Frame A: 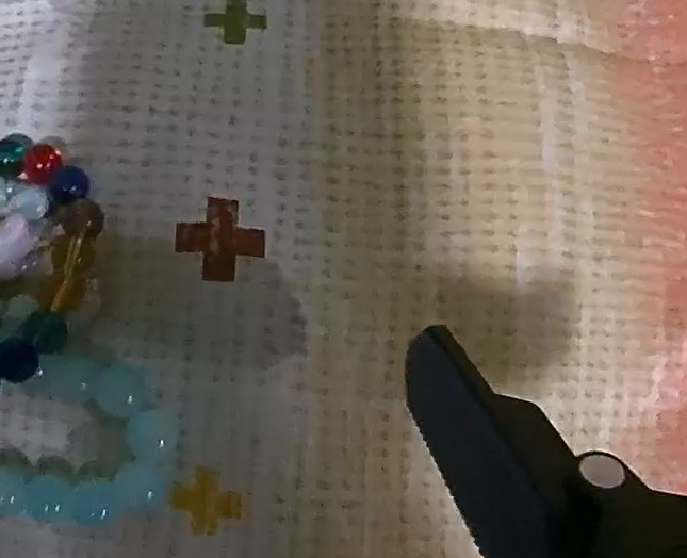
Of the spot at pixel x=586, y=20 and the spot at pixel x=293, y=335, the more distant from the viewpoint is the spot at pixel x=586, y=20.
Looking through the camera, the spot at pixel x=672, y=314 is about 16.0 cm away.
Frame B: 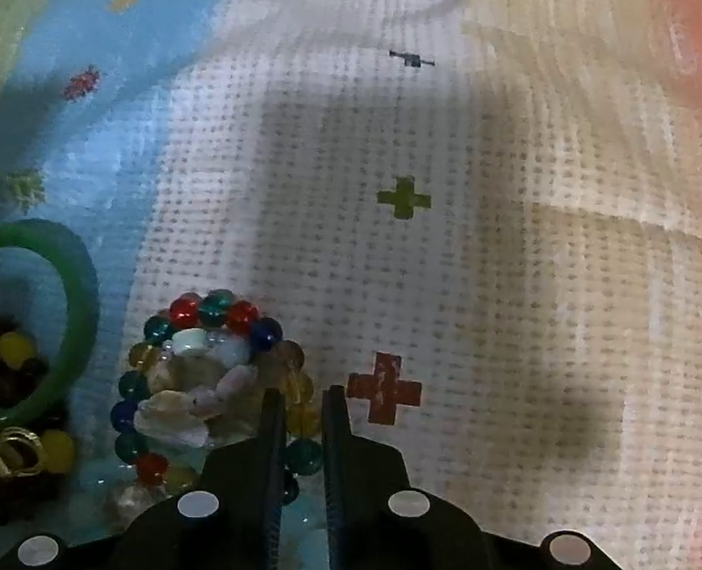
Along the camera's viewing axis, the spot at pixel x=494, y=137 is 16.0 cm out.
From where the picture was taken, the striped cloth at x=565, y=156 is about 15.8 cm away.
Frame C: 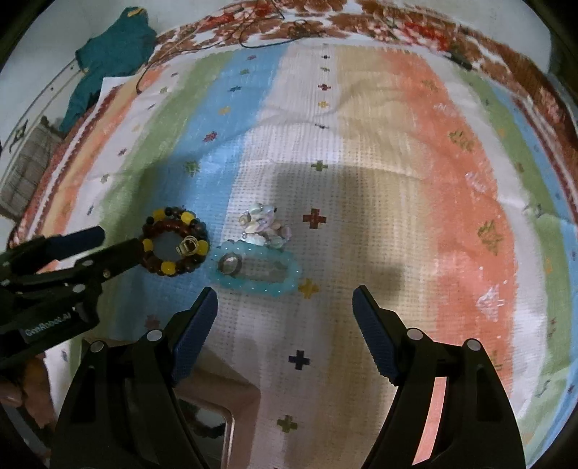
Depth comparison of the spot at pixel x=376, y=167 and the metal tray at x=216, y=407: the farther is the spot at pixel x=376, y=167.
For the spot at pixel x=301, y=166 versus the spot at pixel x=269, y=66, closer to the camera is the spot at pixel x=301, y=166.
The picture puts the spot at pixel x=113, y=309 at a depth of 17.9 cm.
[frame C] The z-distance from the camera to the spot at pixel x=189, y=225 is 20.7 cm.
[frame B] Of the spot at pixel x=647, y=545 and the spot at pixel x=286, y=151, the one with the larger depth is the spot at pixel x=286, y=151.
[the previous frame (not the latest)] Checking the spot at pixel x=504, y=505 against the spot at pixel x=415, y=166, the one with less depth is the spot at pixel x=504, y=505.
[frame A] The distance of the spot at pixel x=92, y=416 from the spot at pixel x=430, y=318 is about 8.0 cm.
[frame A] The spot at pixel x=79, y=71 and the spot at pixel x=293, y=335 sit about 8.5 cm from each other.
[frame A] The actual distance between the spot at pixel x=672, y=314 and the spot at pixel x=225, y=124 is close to 12.7 cm.
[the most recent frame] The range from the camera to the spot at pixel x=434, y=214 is 17.7 cm.
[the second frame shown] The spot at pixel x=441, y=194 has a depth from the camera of 15.7 cm.
